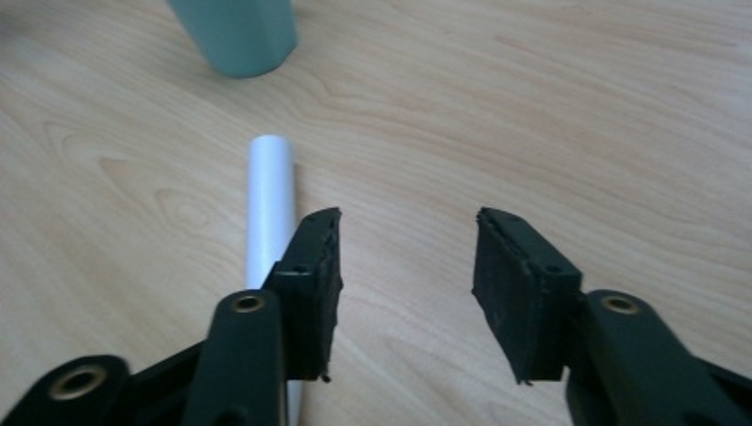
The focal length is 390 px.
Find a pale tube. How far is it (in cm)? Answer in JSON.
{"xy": [270, 151], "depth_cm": 21.7}
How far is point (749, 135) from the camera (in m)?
0.22
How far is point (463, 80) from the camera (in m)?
0.26
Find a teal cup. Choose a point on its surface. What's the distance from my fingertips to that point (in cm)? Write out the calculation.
Where the fingertips would meet: pixel (405, 242), depth ~ 11.2 cm
Teal cup: pixel (242, 31), depth ~ 26.0 cm
Forward = object depth - fingertip depth = 26.0 - 11.2 = 14.8 cm
Right of the fingertips ~ -9.9 cm
Down from the fingertips ~ -13.3 cm
Distance = sqrt(forward**2 + right**2 + down**2) = sqrt(14.8**2 + (-9.9)**2 + (-13.3)**2) = 22.2 cm
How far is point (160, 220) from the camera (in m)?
0.22
